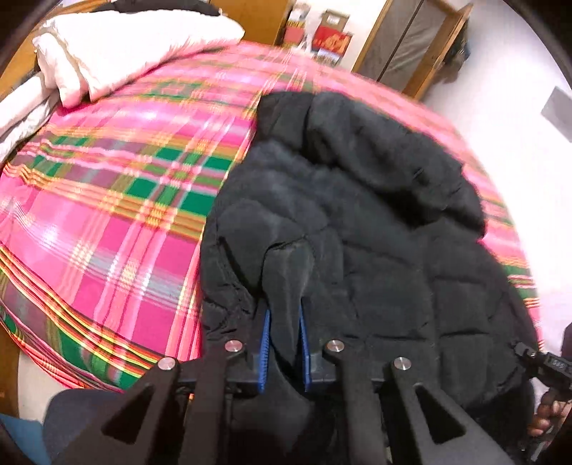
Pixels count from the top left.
Prompt: How far does the point at (x=138, y=266) sit from the black quilted puffer jacket located at (x=358, y=223)?
Response: My estimate is 23.3 cm.

Prompt: Work out how far the point at (x=372, y=137) is from the camera's viewpoint.
Response: Looks like 26.2 cm.

Prompt: Depth of the black quilted puffer jacket located at (x=358, y=223) from the viewer?
Response: Roughly 23.6 cm from the viewpoint.

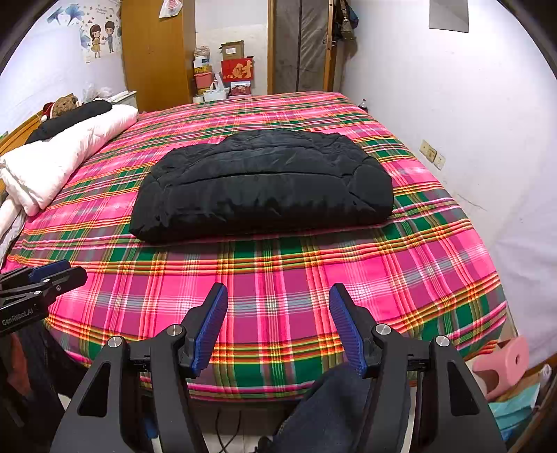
Prompt: How far does the pink plaid bed located at (x=313, y=272) sit from the point at (x=191, y=94)?
Response: My estimate is 264.7 cm.

Prompt: Work out how far the point at (x=450, y=260) is from the camera's viewpoint.
Response: Looks like 28.4 cm.

Prompt: Depth of the pink plaid bed located at (x=313, y=272) from the viewer?
Response: Roughly 31.3 cm from the viewpoint.

